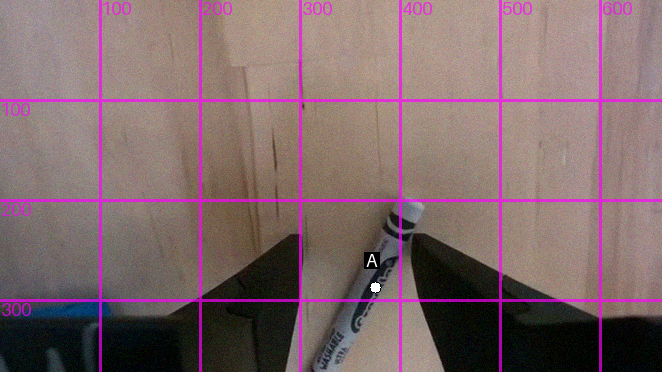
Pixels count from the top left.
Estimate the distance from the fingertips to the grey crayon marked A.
1.4cm.
